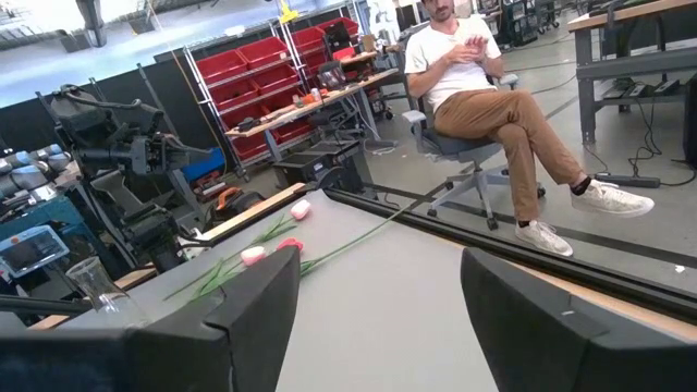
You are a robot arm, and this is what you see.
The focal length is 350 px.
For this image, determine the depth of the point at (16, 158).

2.16 meters

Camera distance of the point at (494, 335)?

0.09 meters

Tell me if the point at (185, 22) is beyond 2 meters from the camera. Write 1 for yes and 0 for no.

1

